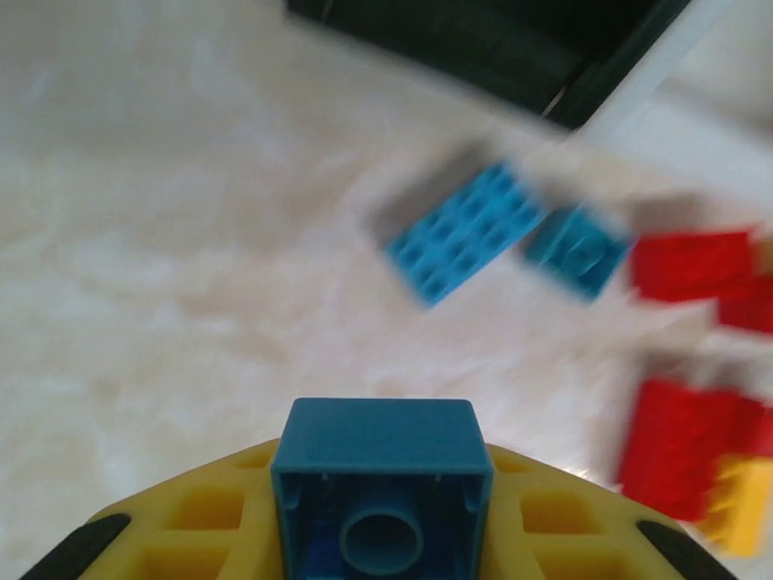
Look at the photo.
<question>Which way must the red lego @ [678, 266] move to reach the small blue brick @ [489, 214], left or right?</question>
<answer>left</answer>
<question>I need to know whether the red lego @ [678, 266] is too wide for fingers that open to 0.05 m. Is it? (yes/no)</question>
<answer>No.</answer>
<question>Does the small blue brick @ [489, 214] come in narrower than 0.014 m? (yes/no)</question>
<answer>No.</answer>
